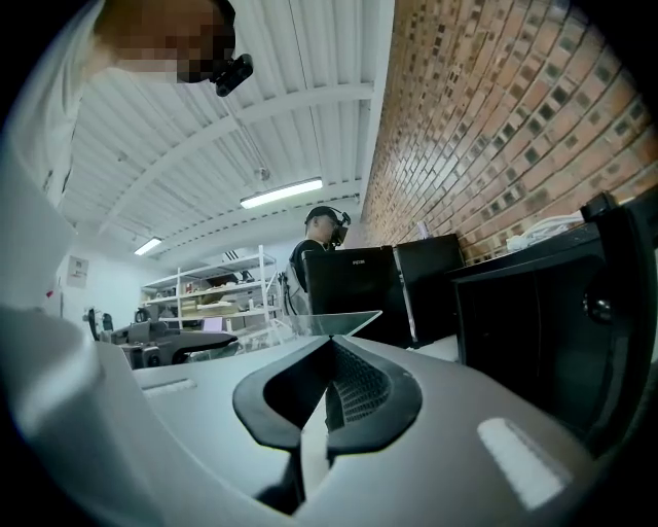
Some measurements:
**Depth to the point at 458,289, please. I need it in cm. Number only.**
30.4

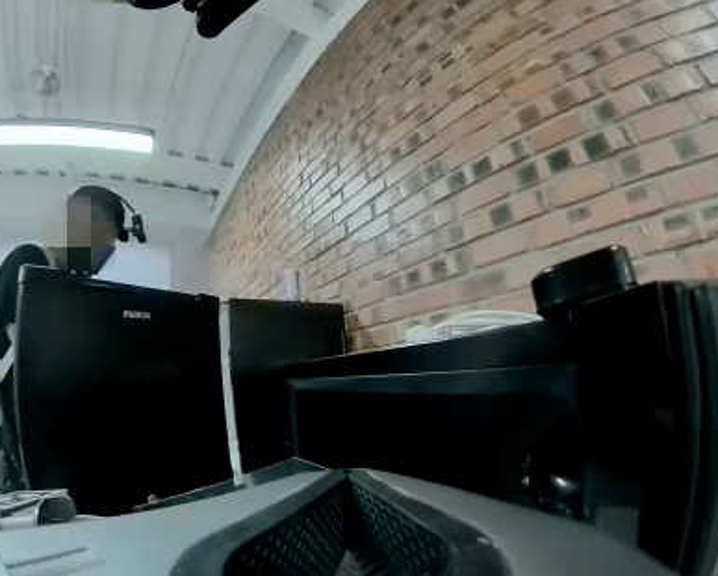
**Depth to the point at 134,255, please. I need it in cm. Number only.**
229.3

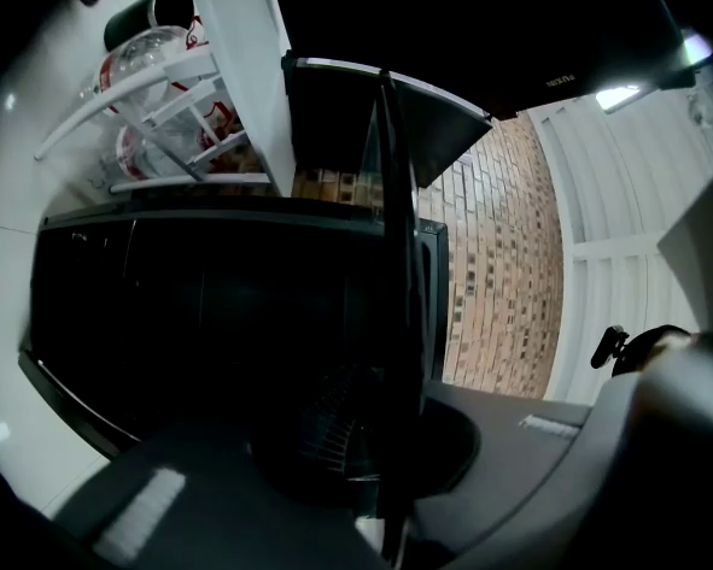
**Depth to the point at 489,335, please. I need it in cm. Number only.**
70.1

